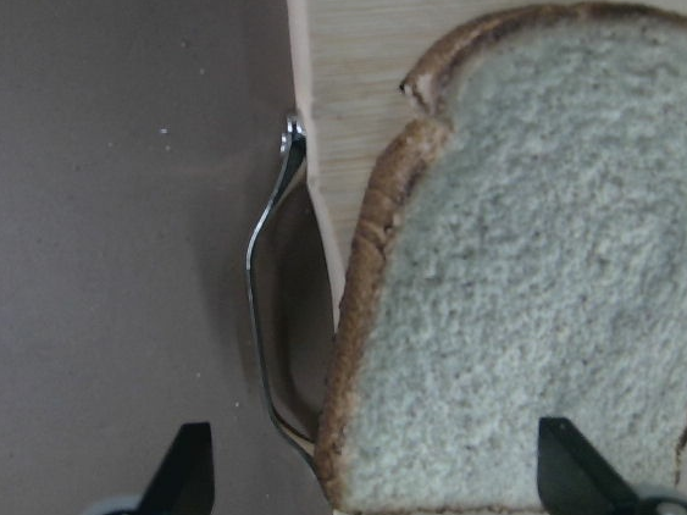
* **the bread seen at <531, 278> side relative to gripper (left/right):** Right.
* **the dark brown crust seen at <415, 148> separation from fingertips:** 8.4 cm.
